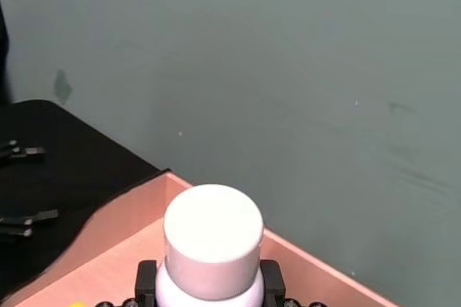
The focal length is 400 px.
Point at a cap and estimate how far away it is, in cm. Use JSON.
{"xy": [214, 222], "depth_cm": 13.3}
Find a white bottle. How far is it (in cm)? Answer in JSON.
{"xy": [209, 280], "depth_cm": 12.6}
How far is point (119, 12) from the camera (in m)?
0.610
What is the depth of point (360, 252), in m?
0.449
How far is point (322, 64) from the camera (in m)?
0.409
